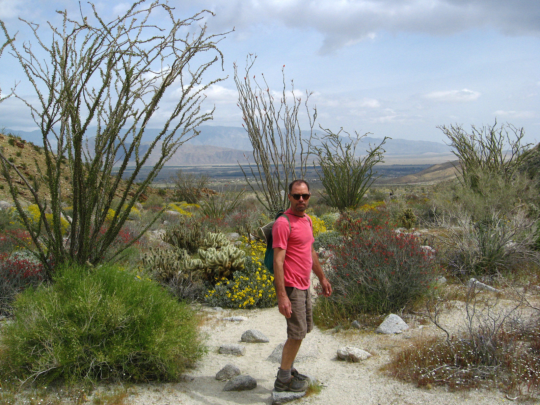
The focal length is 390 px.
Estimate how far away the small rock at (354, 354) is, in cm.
388.9
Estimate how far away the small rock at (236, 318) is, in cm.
524.6
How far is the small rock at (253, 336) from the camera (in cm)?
453.9
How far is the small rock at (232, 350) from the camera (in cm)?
420.3
